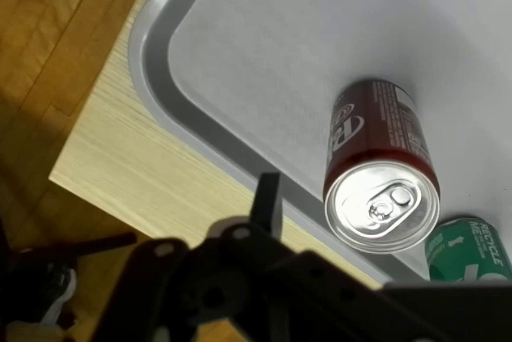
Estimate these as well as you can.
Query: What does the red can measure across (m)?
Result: 0.051
